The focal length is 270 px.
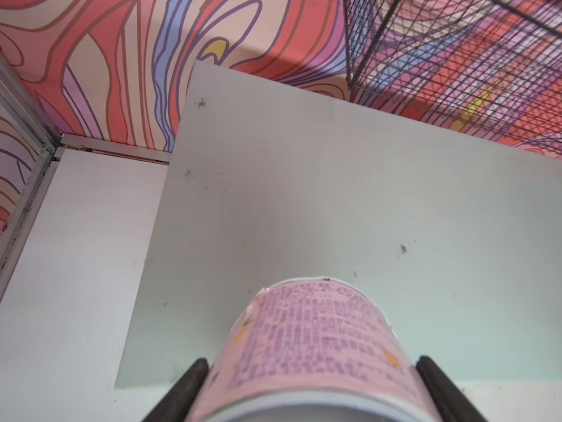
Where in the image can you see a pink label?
(319, 336)

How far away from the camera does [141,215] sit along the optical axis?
1.732 feet

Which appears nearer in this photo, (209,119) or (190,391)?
(190,391)

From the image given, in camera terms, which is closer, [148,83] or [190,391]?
[190,391]

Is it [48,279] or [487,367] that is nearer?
[487,367]

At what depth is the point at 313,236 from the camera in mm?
185

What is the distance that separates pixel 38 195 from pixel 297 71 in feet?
1.599

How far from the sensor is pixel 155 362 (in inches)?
5.59

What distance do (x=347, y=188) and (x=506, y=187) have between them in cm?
17.3

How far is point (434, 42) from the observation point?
1.229 feet

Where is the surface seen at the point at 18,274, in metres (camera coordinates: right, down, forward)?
(-0.392, 0.090, 0.458)

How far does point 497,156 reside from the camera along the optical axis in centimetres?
26.2

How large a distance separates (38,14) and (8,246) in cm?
33.2

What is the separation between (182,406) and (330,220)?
0.458 feet

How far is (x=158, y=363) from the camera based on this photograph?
14.2cm

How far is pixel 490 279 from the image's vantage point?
0.659 ft

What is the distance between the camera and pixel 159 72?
0.455 meters

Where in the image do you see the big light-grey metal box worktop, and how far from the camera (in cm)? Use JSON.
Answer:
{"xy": [382, 200], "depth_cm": 21.0}

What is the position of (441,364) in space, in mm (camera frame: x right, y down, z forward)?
(106, 95, 167)
